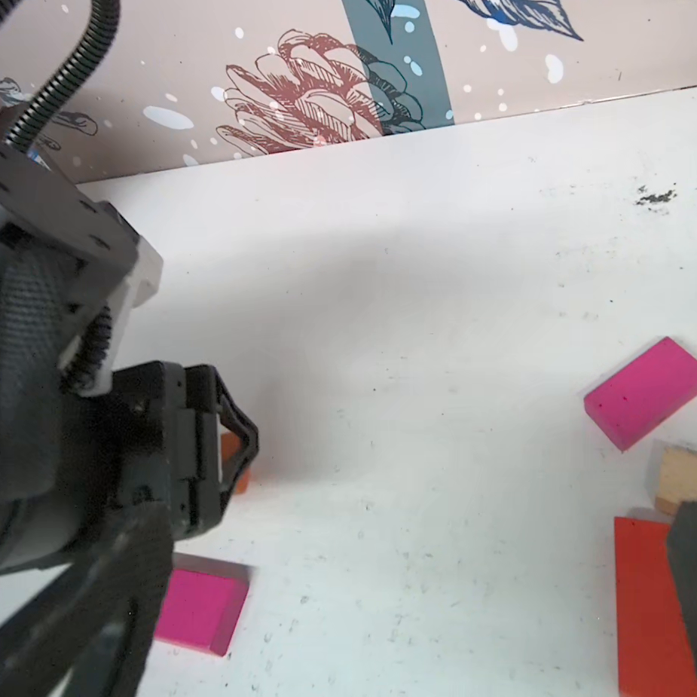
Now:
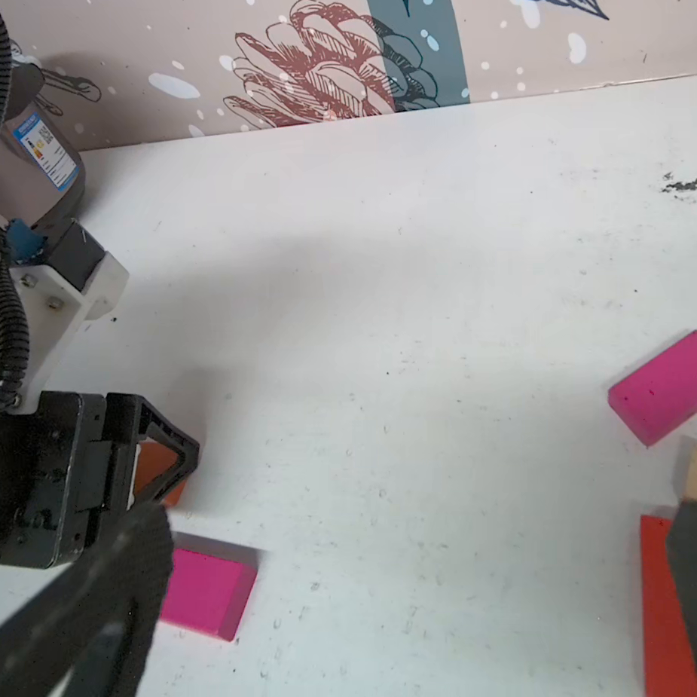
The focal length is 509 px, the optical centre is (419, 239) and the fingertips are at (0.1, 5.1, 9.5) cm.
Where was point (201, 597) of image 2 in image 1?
[195, 614]
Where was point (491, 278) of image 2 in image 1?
[474, 293]
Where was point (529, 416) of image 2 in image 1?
[509, 426]
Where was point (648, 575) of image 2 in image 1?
[624, 576]
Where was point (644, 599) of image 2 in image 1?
[618, 598]
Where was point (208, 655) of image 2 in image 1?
[201, 670]
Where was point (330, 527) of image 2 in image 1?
[319, 541]
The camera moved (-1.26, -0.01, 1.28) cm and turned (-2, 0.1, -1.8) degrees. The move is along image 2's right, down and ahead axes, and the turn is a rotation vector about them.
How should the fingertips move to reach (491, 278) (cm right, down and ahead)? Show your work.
In image 1: (474, 293)
Lens distortion: small
Corrected for the turn = (474, 293) rotated by (2, -0.1, 1.8) degrees = (471, 277)
Disparity in x = 471 − 491 = -20 px
Pixels from centre = 471 − 419 = 52 px
Depth = (focal length × move right − pixels from centre × move ahead) / disparity = (509 × (-1.26) − 52 × 1.28) / (-20) = (-641.34 − 66.56) / (-20) = -707.9 / (-20) = 35.4 cm
Right of the camera ≈ 5.0 cm
Down from the camera ≈ 2.5 cm
Offset = (right, down, depth) − fingertips = (5.0, 2.5, 35.4) − (0.1, 5.1, 9.5) = (4.9, -2.6, 25.9) cm
Would the fingertips close on that exact spot? no
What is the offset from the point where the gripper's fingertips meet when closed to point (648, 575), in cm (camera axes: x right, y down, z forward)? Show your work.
In image 1: (624, 576)
Lens distortion: small
Corrected for the turn = (624, 576) rotated by (2, -0.1, 1.8) degrees = (608, 557)
Disparity in x = 608 − 648 = -40 px
Pixels from centre = 608 − 419 = 189 px
Depth = (focal length × move right − pixels from centre × move ahead) / disparity = (509 × (-1.26) − 189 × 1.28) / (-40) = (-641.34 − 241.92) / (-40) = -883.26 / (-40) = 22.1 cm
Right of the camera ≈ 10.0 cm
Down from the camera ≈ 13.6 cm
Offset = (right, down, depth) − fingertips = (10.0, 13.6, 22.1) − (0.1, 5.1, 9.5) = (9.9, 8.5, 12.6) cm
Would the fingertips close on that exact spot? no
